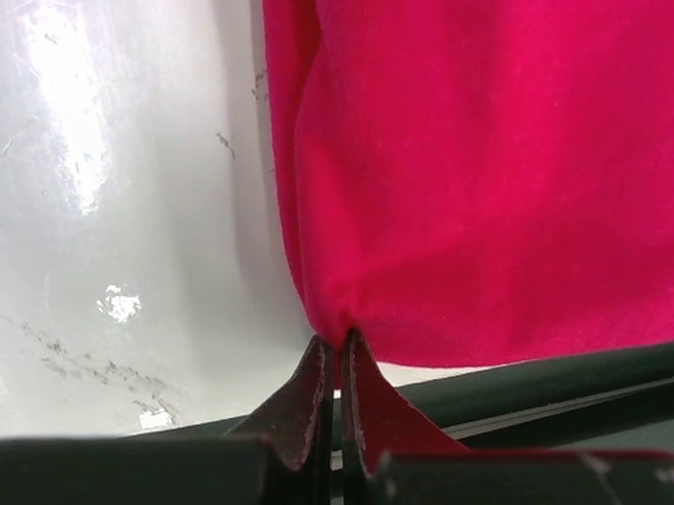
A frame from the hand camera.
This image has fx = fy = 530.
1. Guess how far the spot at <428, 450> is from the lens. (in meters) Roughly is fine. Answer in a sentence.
In camera coordinates, the spot at <428, 450> has a depth of 0.07 m.
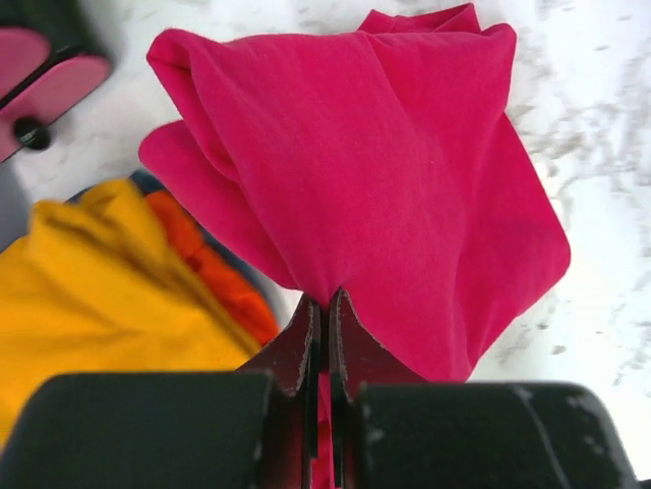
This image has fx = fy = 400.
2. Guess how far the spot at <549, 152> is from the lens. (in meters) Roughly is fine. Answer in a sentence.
In camera coordinates, the spot at <549, 152> has a depth of 0.31 m.
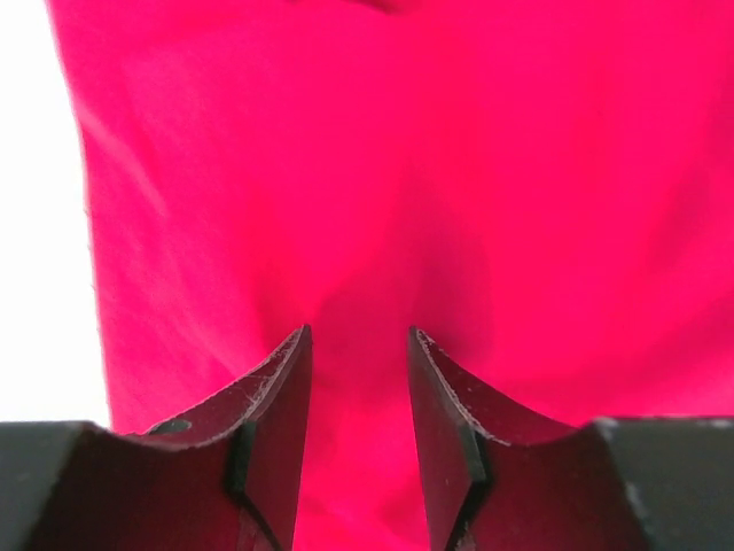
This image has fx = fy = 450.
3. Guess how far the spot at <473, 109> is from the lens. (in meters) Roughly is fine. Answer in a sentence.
In camera coordinates, the spot at <473, 109> has a depth of 0.14 m.
